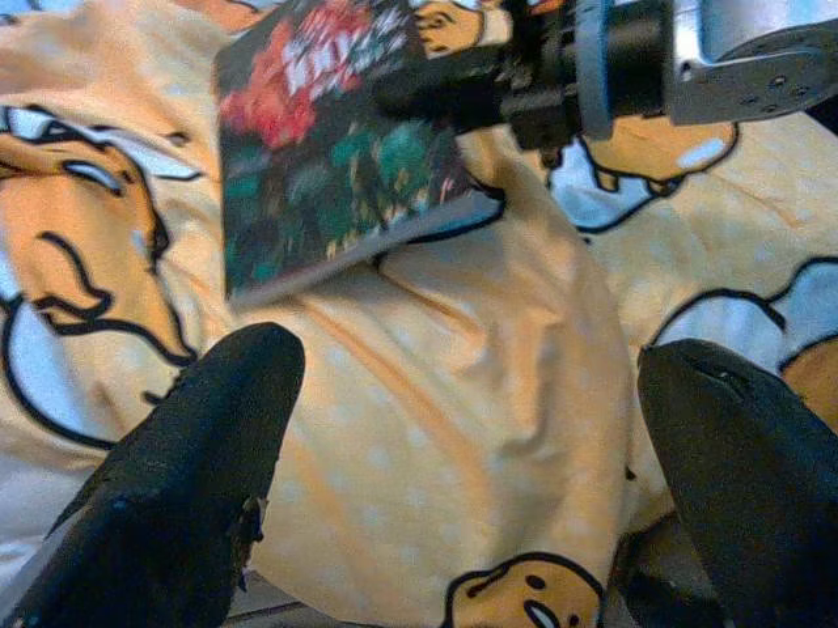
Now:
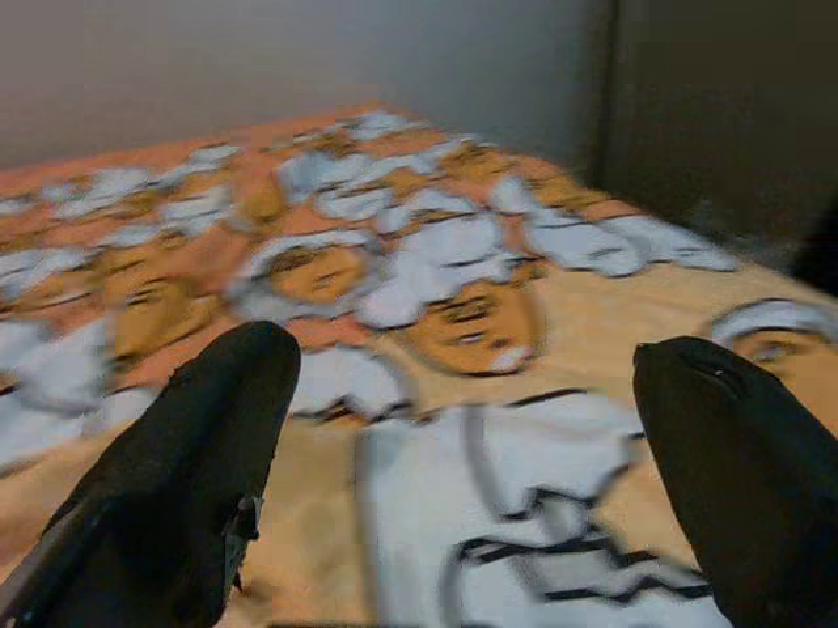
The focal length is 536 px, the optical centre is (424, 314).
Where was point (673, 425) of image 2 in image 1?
on the gripper
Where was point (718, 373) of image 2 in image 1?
on the gripper
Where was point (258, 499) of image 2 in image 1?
on the gripper
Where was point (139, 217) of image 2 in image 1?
out of view
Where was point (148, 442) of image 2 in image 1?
on the gripper
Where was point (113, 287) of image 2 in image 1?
out of view
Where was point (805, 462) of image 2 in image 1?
on the gripper
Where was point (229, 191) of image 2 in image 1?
out of view
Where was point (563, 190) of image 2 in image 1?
out of view
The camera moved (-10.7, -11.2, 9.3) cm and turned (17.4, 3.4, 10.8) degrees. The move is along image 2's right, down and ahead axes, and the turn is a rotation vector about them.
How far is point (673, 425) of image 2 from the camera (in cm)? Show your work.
Match in image 1: it moves with the camera, so can't triangulate
Estimated depth ≈ 8.9 cm
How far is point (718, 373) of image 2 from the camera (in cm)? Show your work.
Match in image 1: it moves with the camera, so can't triangulate
Estimated depth ≈ 8.1 cm
